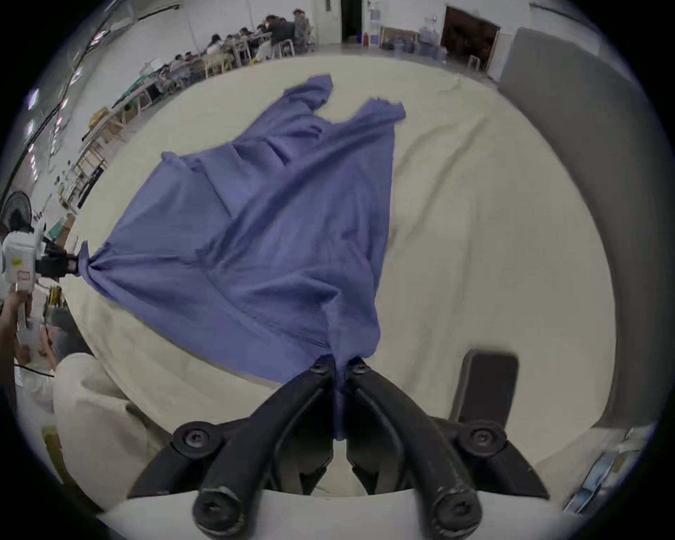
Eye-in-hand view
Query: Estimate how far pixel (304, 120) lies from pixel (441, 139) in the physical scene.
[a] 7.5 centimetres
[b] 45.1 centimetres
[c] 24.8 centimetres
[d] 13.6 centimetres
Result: c
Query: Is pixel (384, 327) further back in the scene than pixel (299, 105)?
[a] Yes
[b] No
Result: b
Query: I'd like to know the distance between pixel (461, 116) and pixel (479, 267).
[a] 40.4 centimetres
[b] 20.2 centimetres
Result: a
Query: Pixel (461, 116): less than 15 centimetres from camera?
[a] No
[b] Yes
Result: a
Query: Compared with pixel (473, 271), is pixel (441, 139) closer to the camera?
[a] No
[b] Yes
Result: a
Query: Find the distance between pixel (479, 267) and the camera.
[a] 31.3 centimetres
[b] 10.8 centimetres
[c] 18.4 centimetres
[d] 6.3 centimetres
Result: c
